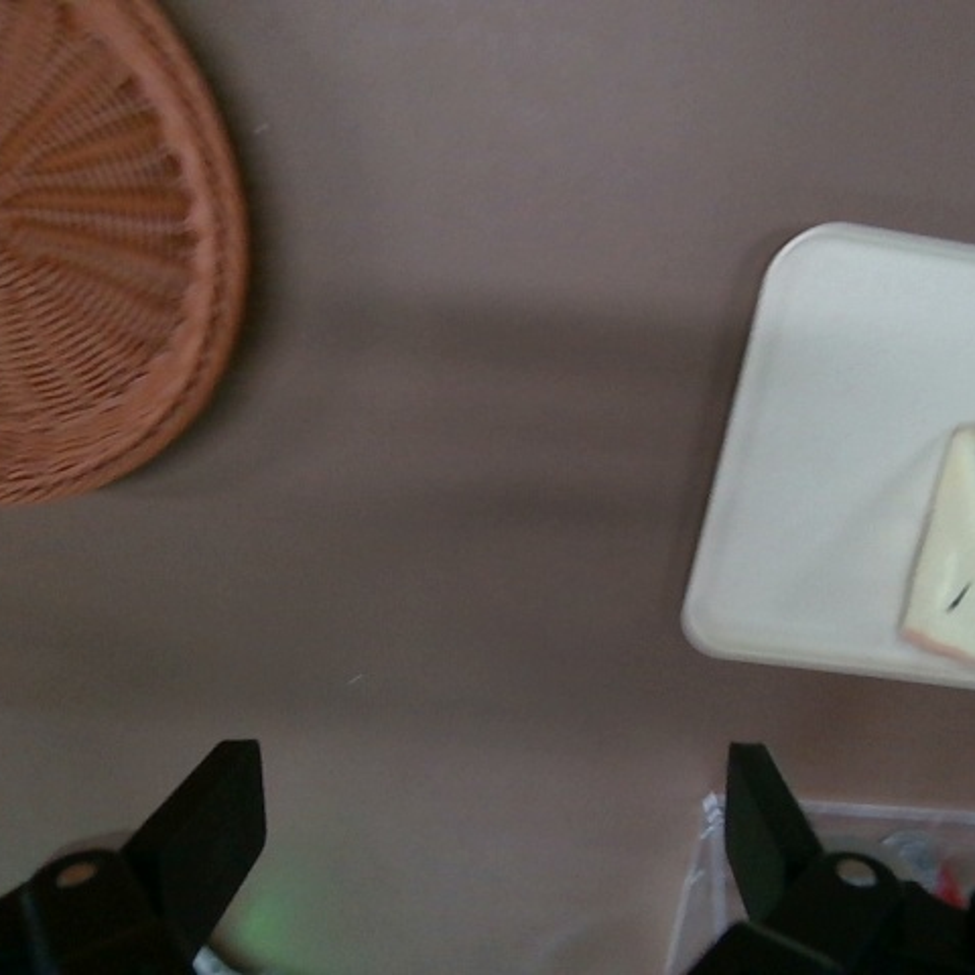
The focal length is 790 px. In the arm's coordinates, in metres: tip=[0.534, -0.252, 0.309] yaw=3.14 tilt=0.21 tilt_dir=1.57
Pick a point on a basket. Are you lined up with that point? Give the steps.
Basket: pixel (78, 224)
Where the gripper would land: (534, 393)
Error right in the picture ≈ -0.229 m
Error up in the picture ≈ 0.096 m
Picture right, in the arm's axes = (cos(yaw), sin(yaw)) = (cos(3.14), sin(3.14)) = (-1.000, 0.002)
Picture up, in the arm's axes = (-sin(yaw), cos(yaw)) = (-0.002, -1.000)
Move = error right * picture right + error up * picture up = -0.229 * (-1.000, 0.002) + 0.096 * (-0.002, -1.000) = (0.229, -0.096) m
New position = tip + move = (0.534, -0.252) + (0.229, -0.096) = (0.763, -0.348) m
Length of the move = sqrt(0.229^2 + (-0.096)^2) = 0.248 m
Lined up (within 0.02 m)? 0.248 >= 0.02, so no
